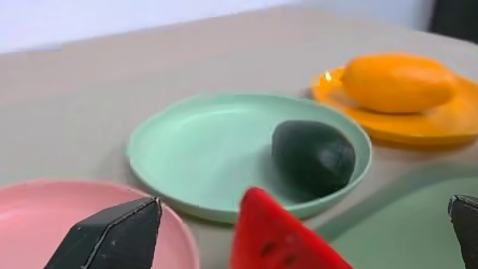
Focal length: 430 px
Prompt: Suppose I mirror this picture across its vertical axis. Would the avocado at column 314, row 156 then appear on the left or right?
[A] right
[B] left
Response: [B] left

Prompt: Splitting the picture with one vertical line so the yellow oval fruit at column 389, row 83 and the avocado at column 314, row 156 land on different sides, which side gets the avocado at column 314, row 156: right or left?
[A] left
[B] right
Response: [A] left

